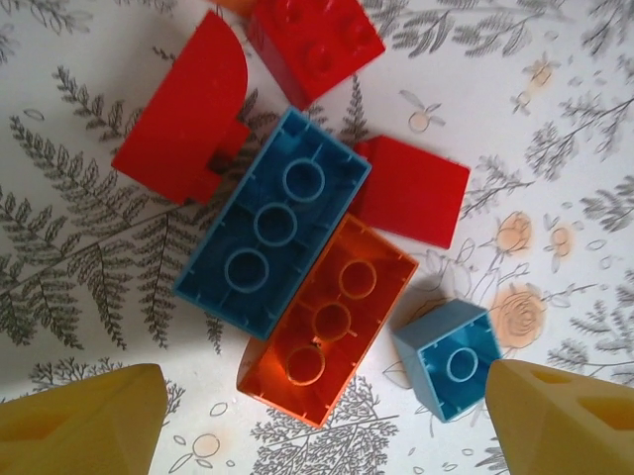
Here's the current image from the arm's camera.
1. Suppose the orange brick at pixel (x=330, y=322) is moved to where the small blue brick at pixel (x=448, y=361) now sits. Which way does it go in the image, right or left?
right
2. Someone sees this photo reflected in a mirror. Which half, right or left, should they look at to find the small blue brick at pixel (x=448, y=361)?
left
